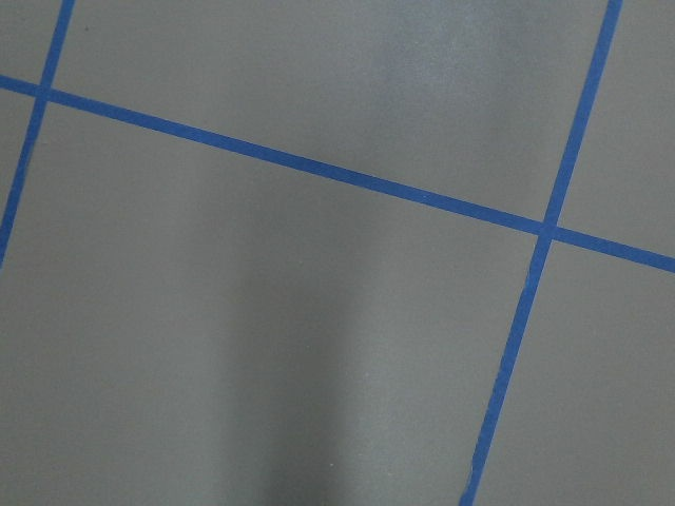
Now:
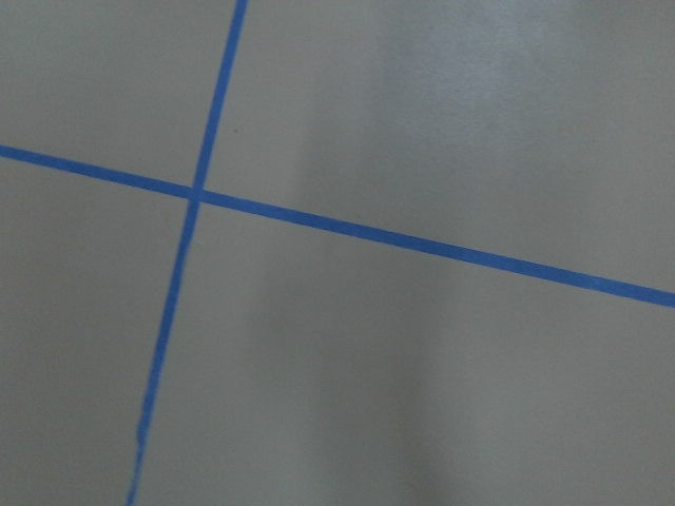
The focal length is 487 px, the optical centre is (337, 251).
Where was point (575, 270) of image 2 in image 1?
[405, 187]
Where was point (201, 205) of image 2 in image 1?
[49, 104]
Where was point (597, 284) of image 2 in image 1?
[424, 201]
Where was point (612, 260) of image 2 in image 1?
[439, 180]
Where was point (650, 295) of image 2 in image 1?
[470, 214]
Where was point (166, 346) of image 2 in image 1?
[8, 244]
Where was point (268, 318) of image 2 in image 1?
[111, 221]
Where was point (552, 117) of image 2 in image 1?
[396, 37]
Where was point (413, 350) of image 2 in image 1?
[250, 257]
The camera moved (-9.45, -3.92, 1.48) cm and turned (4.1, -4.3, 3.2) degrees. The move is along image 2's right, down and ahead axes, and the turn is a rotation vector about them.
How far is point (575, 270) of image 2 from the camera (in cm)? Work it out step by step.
Match in image 1: (405, 187)
Lens distortion: small
Without the rotation = (405, 187) rotated by (-4.1, 4.3, -3.2) degrees = (439, 217)
Parallax in x = 439 - 575 = -136 px
Pixels from centre = 439 - 337 = 102 px
Depth = (focal length * move right - pixels from centre * move ahead) / parallax = (487 * (-9.45) - 102 * 1.48) / (-136) = (-4602.15 - 150.96) / (-136) = -4753.11 / (-136) = 34.9 cm
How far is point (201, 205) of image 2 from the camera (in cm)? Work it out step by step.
Match in image 1: (49, 104)
Lens distortion: small
Without the rotation = (49, 104) rotated by (-4.1, 4.3, -3.2) degrees = (94, 161)
Parallax in x = 94 - 201 = -107 px
Pixels from centre = 94 - 337 = -243 px
Depth = (focal length * move right - pixels from centre * move ahead) / parallax = (487 * (-9.45) - (-243) * 1.48) / (-107) = (-4602.15 - (-359.64)) / (-107) = -4242.51 / (-107) = 39.6 cm
